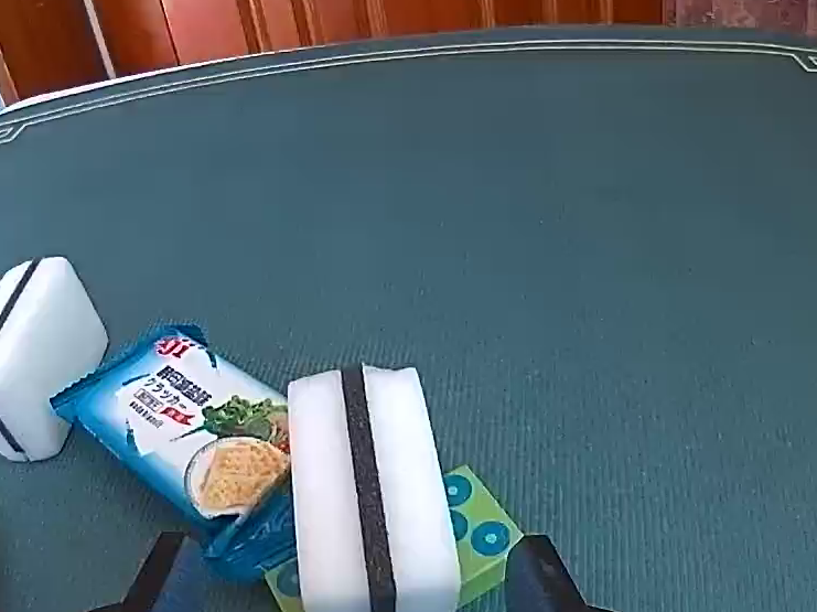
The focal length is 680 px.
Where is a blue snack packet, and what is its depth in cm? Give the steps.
Location: (205, 436)
Edge pixels: (157, 491), (263, 384)
Span in the image = sqrt((263 - 157)^2 + (491 - 384)^2) = 151 px
Real span ≈ 4.4 cm
Distance from the camera = focal length * real span / span in the image = 680 * 4.4 / 151 = 19.8 cm
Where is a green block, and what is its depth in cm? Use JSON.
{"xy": [487, 529], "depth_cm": 16.0}
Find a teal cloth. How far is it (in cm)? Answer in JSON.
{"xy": [744, 321], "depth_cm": 20.7}
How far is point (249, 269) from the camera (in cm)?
27.3
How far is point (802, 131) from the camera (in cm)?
28.1
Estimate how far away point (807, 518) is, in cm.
15.5
